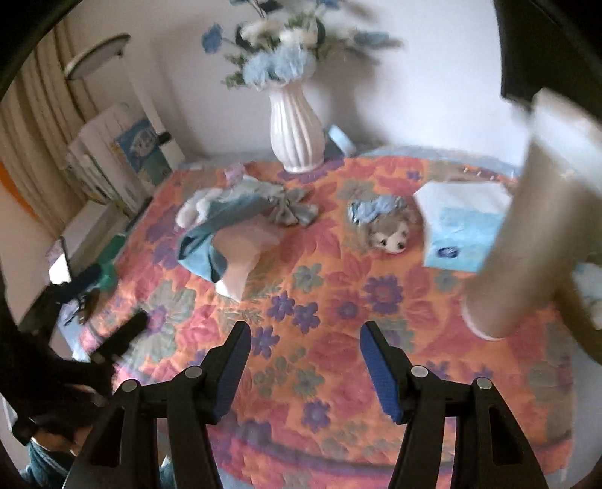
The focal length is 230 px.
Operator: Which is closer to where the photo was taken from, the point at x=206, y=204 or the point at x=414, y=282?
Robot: The point at x=414, y=282.
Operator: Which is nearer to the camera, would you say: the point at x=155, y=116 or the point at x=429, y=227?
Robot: The point at x=429, y=227.
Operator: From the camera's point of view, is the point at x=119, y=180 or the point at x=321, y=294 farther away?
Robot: The point at x=119, y=180.
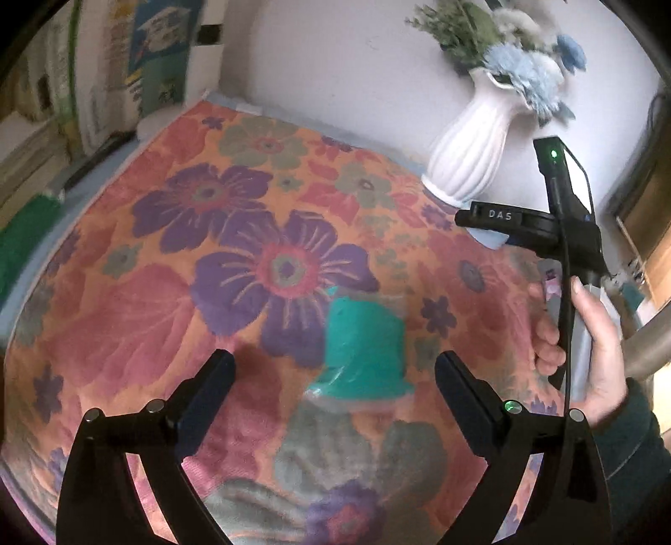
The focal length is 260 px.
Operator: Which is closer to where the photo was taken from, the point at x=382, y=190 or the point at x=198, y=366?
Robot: The point at x=198, y=366.
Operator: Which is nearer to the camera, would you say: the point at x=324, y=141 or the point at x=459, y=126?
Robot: The point at x=459, y=126.
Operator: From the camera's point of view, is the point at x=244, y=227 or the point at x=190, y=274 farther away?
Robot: The point at x=244, y=227.
